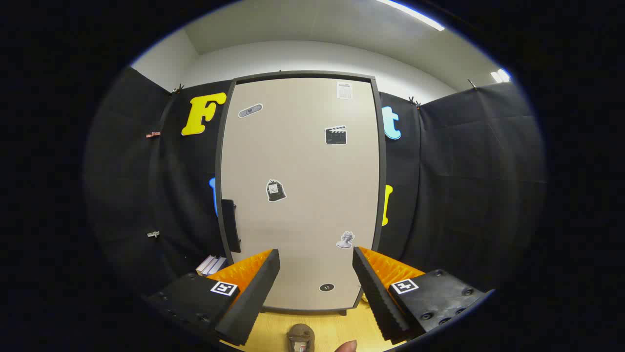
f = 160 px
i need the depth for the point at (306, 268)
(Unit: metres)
0.364m from the camera.
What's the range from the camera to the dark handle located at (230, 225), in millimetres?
It's 348mm away.
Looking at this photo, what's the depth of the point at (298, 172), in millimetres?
It's 340mm away.
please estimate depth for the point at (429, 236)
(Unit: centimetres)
Depth: 88.1cm.
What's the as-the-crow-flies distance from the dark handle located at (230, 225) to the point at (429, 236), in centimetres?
It comes to 121.2cm.
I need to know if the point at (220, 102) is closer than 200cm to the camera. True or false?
true
